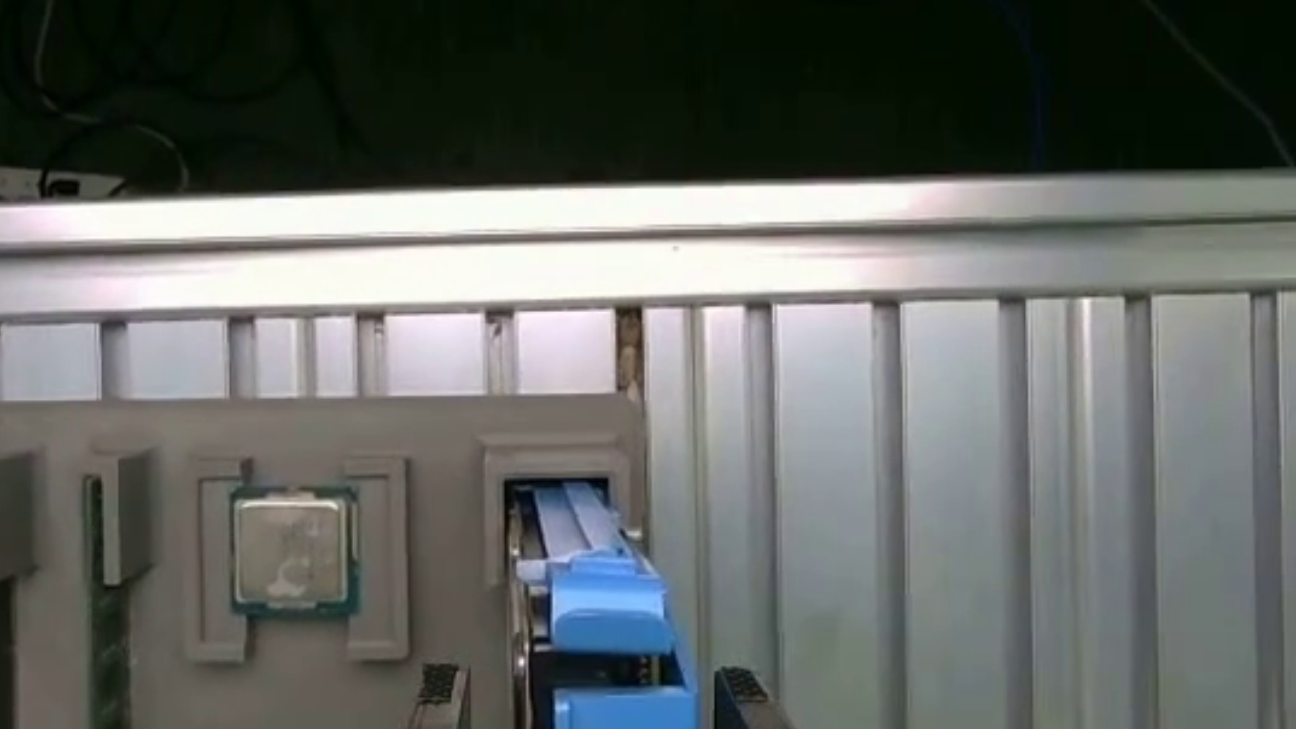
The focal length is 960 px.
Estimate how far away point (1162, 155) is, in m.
1.125
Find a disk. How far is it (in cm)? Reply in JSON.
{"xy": [616, 725], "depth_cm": 13.6}
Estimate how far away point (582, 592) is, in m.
0.142
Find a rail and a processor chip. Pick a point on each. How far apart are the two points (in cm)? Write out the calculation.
Rail: pixel (529, 240), depth ≈ 29.5 cm
Processor chip: pixel (290, 549), depth ≈ 27.4 cm
Offset across the image ≈ 11.4 cm
Depth offset = 29.5 − 27.4 = 2.1 cm
Straight-line distance = √(offset across the image² + depth offset²) = √(11.4² + 2.1²) = 11.6 cm
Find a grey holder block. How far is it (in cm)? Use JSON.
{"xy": [435, 447], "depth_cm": 28.6}
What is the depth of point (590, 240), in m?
0.295
